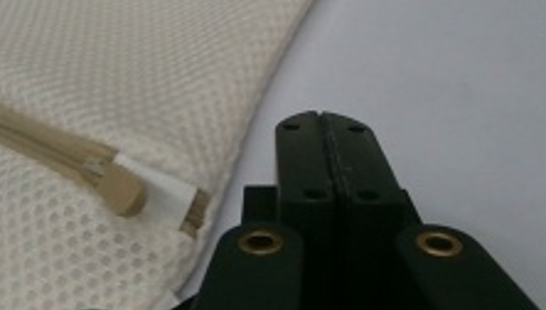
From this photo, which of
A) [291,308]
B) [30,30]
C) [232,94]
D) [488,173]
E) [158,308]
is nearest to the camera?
[291,308]

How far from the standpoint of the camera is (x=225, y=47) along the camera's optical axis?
0.619 ft

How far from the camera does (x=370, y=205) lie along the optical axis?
3.06 inches

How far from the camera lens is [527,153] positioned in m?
0.154

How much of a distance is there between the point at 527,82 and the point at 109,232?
0.135m

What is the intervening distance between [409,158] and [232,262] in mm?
100

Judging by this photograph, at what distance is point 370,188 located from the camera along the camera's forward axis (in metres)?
0.081

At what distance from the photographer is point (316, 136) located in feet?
0.322

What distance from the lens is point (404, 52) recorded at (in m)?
0.181

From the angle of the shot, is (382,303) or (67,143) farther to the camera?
(67,143)

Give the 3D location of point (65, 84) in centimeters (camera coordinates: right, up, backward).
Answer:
(-7.0, 2.4, -17.9)

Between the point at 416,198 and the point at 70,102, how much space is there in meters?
0.112

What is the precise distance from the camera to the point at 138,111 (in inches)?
6.65

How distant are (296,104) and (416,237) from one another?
0.105m

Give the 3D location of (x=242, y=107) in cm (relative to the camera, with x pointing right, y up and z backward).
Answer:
(-1.0, 1.6, -17.5)

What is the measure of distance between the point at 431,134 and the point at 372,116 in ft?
0.061

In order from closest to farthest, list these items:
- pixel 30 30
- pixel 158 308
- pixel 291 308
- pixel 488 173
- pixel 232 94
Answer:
1. pixel 291 308
2. pixel 158 308
3. pixel 488 173
4. pixel 232 94
5. pixel 30 30

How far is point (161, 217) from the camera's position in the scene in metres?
0.148

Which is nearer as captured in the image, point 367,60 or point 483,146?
point 483,146

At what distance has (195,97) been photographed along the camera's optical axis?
0.570ft

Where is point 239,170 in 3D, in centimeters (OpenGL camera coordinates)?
(-1.0, -0.5, -16.3)
